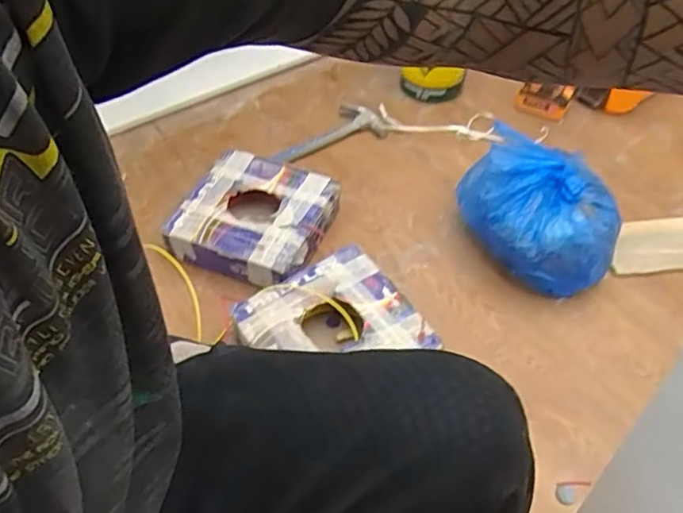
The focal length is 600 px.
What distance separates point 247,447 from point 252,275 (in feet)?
2.190

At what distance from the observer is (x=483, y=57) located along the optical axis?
10.54 inches

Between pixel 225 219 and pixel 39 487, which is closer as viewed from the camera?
pixel 39 487

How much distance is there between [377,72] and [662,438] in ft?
3.485

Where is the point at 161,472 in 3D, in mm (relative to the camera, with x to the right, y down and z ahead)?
(-122, 146, 406)

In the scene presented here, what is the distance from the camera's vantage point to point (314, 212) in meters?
1.121

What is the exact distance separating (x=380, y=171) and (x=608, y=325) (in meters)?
0.570

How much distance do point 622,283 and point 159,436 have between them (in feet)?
3.189

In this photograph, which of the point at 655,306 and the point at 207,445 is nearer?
the point at 207,445

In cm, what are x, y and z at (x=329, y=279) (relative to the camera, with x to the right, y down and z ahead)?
(-2.1, 3.9, 103.4)

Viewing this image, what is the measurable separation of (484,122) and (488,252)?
1.467 feet

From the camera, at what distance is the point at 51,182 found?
0.786ft

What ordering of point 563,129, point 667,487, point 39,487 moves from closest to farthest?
point 39,487, point 667,487, point 563,129

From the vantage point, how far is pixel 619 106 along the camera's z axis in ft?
4.545

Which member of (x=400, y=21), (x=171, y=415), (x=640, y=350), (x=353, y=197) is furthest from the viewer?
(x=353, y=197)

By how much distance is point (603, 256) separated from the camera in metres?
1.041

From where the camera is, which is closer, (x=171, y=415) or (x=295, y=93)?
(x=171, y=415)

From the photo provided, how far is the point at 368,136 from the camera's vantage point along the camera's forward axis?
54.56 inches

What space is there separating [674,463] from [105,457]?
0.630m

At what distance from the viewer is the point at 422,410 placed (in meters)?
0.412

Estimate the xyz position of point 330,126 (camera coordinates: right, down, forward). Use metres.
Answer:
(-0.027, -0.311, 1.430)

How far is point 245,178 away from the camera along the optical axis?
1210mm

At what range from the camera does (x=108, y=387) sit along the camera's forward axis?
0.322m
